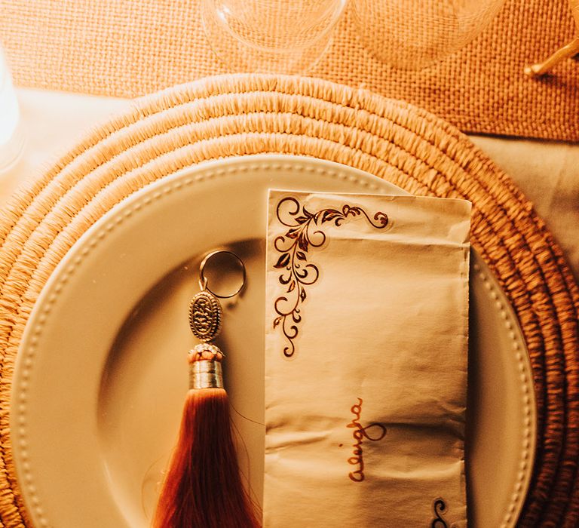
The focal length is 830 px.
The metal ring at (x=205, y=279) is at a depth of 43.4 centimetres.
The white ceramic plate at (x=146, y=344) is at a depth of 43.4 centimetres.
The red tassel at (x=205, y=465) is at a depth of 43.5 centimetres.
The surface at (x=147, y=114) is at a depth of 45.7 centimetres.
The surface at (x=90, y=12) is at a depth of 50.0 centimetres.
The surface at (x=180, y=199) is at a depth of 42.1 centimetres.
